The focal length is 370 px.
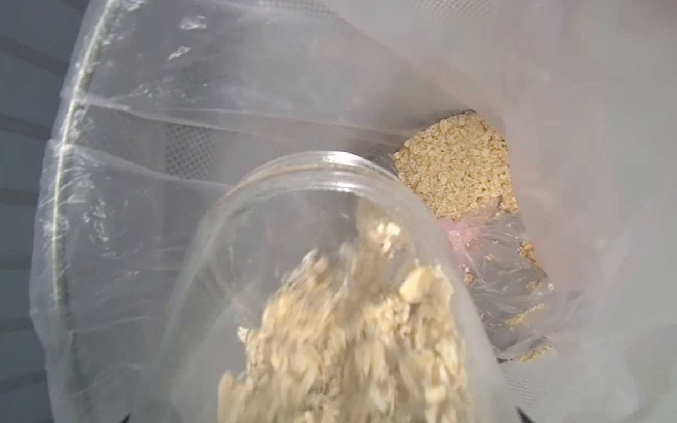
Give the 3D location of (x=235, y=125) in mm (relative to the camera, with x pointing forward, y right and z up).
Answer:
(211, -60, 46)

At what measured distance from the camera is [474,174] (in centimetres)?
34.6

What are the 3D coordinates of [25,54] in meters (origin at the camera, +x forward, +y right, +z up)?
(0.301, -0.263, 0.124)

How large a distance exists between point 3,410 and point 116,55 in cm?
39.1

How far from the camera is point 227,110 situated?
20.2cm

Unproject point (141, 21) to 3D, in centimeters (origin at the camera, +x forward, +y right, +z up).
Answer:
(15.0, -8.1, 7.3)

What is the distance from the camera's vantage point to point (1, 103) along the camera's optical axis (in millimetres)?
294

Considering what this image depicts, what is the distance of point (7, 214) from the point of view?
1.031 feet

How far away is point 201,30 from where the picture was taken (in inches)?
6.54

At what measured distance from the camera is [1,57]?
286 millimetres

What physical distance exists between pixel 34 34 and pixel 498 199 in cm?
42.0

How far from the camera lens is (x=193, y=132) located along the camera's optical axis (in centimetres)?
19.3

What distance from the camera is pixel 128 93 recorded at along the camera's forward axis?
0.528 feet

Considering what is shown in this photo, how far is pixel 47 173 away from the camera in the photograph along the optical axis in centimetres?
14.9

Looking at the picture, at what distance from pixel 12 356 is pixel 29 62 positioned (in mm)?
256
